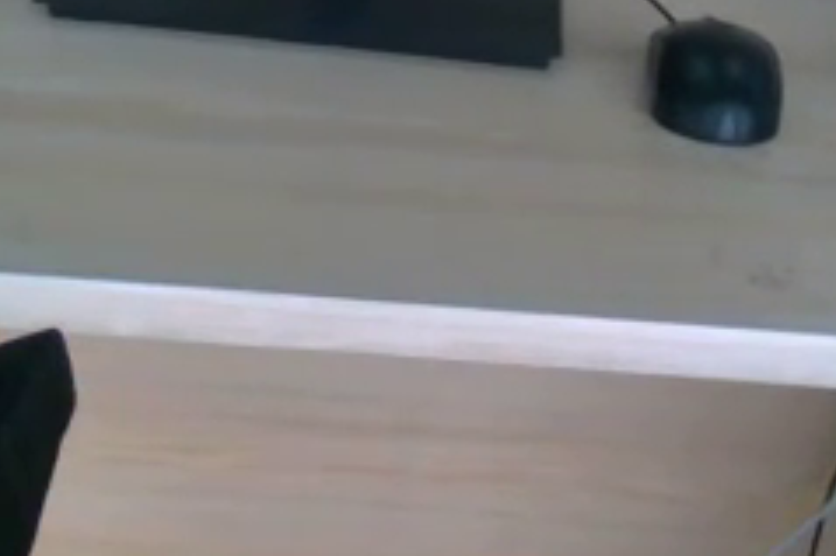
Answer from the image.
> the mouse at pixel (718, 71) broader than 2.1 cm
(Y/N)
Y
